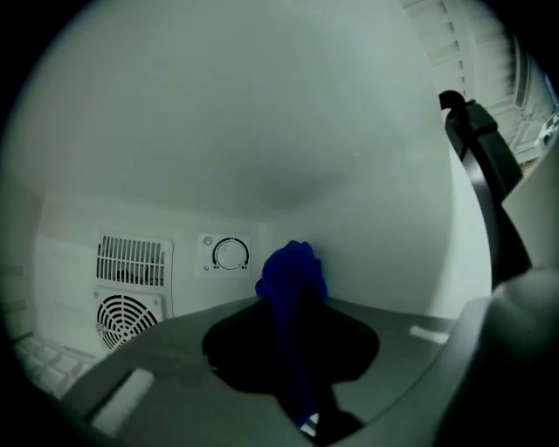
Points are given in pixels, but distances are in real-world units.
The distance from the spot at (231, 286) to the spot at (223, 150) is 14.5 centimetres.
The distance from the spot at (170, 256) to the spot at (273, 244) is 12.4 centimetres.
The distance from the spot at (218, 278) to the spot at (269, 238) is 8.2 centimetres.
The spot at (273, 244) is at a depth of 17.2 centimetres.
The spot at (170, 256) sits 11.8 centimetres from the camera.
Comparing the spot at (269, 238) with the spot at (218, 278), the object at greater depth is the spot at (269, 238).
